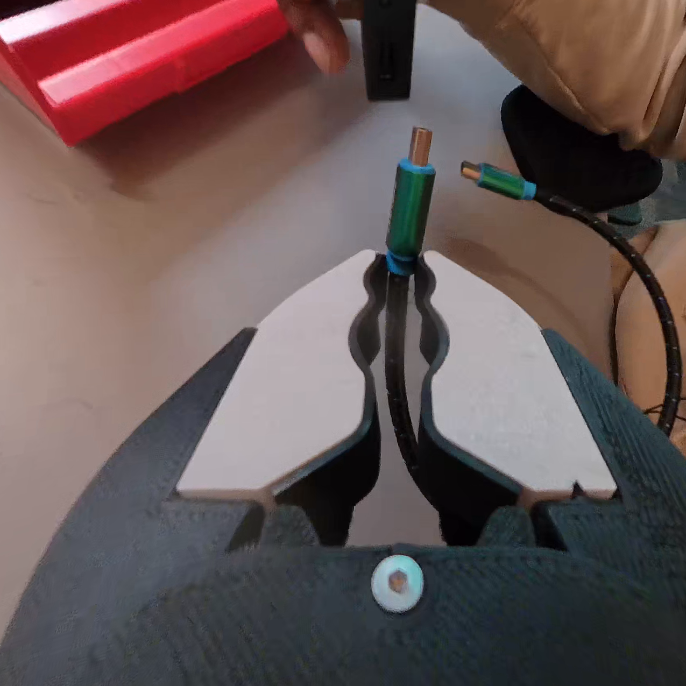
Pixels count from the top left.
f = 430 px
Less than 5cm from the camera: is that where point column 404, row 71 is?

No

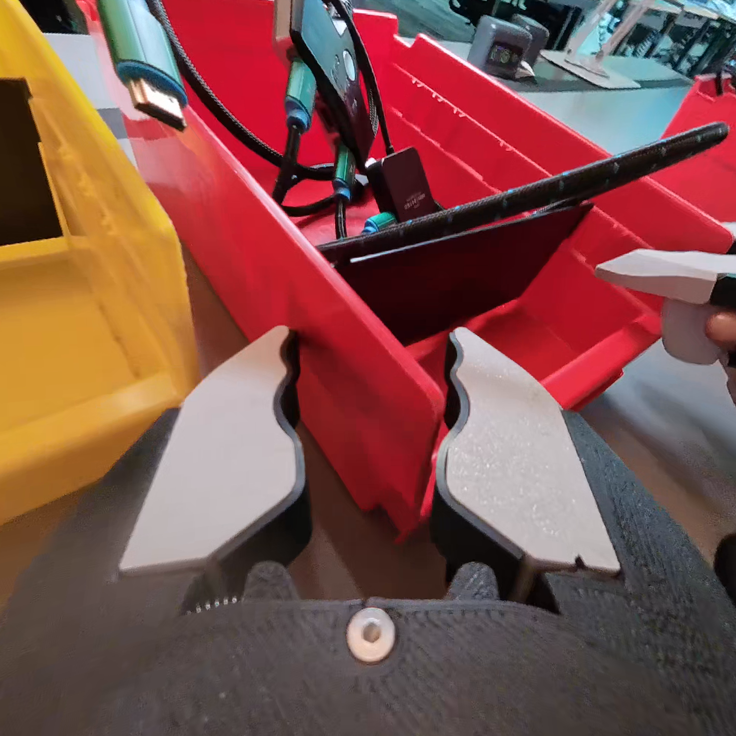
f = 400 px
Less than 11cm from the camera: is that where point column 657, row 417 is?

No

